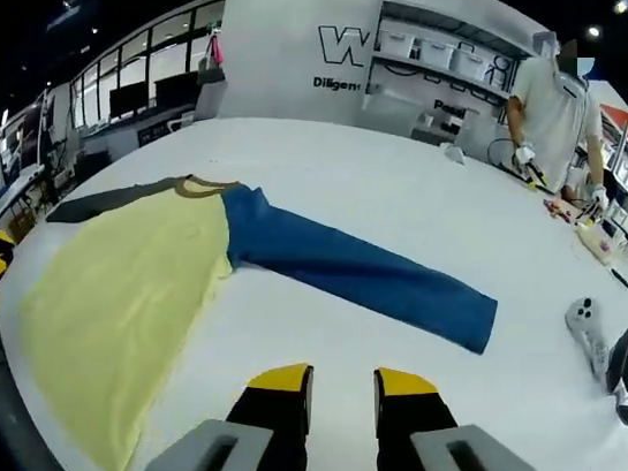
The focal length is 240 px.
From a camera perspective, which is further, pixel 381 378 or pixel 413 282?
pixel 413 282

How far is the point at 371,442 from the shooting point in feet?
0.394

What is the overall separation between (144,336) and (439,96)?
280.1 centimetres

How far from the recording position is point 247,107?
8.072ft

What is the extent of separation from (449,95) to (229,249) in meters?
2.708

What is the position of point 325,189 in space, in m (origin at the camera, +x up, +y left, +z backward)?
(0.081, -0.019, -0.421)

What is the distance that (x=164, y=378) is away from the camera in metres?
0.144

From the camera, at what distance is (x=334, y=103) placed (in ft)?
7.643

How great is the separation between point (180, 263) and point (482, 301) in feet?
1.161

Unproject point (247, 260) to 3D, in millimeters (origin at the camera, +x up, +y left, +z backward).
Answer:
(-27, 73, -259)

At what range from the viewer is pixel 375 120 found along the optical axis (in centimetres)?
171.0

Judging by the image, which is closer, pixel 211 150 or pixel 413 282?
pixel 413 282

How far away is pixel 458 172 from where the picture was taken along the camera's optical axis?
62.8 centimetres

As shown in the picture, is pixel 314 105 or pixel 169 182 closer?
pixel 169 182

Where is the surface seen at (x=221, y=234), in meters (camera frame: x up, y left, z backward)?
(0.003, 0.117, -0.294)

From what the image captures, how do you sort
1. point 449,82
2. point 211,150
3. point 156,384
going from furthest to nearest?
point 449,82 > point 211,150 > point 156,384

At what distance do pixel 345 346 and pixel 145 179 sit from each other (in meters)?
0.543

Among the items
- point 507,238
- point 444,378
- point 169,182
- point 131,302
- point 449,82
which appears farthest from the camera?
point 449,82

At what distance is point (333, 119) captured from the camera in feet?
7.975

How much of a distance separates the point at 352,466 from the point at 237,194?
37.9cm

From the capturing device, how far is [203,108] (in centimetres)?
190.1

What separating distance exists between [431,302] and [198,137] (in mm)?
842

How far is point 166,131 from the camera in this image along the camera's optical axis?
75.71 inches
